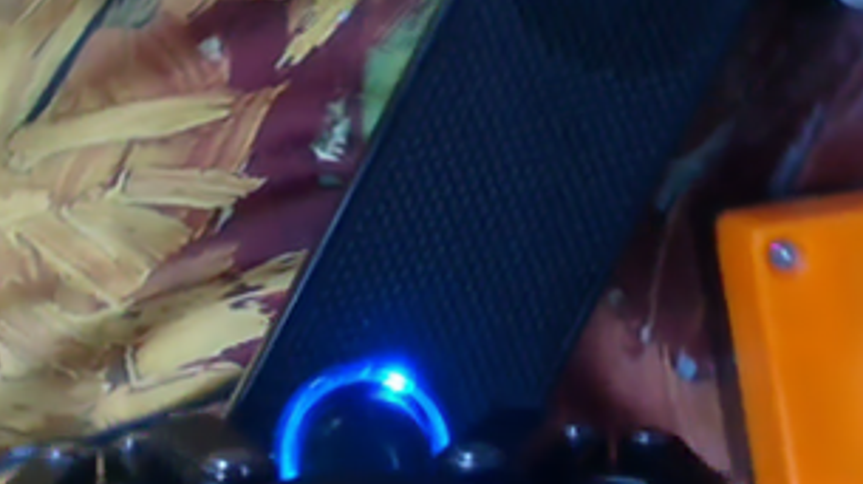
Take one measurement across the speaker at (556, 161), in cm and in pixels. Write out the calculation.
Real span ~ 5.7 cm
Endpoints: (406, 82), (647, 209)
Span in pixels = sqrt((647 - 406)**2 + (209 - 82)**2) = 272 px
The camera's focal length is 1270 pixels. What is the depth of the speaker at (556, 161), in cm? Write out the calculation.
Depth = focal length * real span / span in pixels = 1270 * 5.7 / 272 = 26.6 cm
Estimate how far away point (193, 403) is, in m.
0.329
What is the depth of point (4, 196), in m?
0.330
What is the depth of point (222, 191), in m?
0.327
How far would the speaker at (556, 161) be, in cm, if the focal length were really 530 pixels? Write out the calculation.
Depth = focal length * real span / span in pixels = 530 * 5.7 / 272 = 11.1 cm
